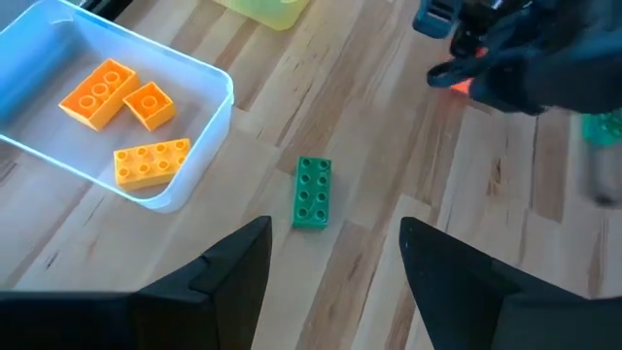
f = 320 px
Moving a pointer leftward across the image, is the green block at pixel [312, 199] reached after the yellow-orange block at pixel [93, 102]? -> No.
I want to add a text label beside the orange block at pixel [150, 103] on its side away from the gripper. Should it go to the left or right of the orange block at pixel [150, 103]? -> Left.
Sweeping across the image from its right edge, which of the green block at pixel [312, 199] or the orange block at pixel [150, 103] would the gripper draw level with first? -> The green block.
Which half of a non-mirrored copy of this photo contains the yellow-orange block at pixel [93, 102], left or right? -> Left.
